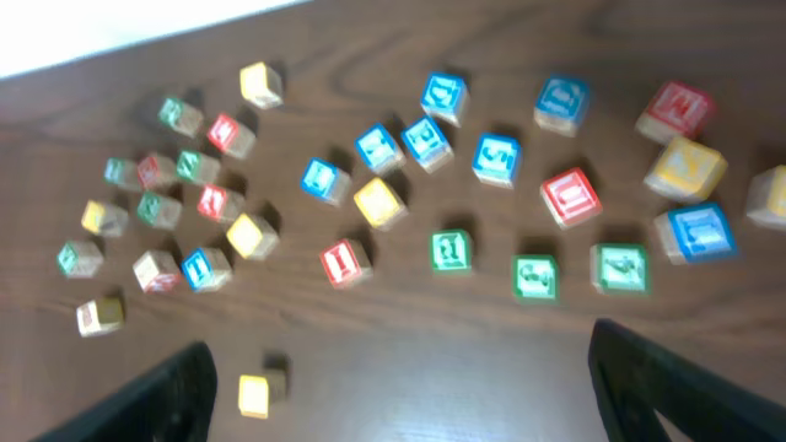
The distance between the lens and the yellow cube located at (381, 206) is 343 mm.
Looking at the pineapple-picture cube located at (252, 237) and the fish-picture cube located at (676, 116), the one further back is the pineapple-picture cube.
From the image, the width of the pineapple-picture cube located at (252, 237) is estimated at 45 mm.
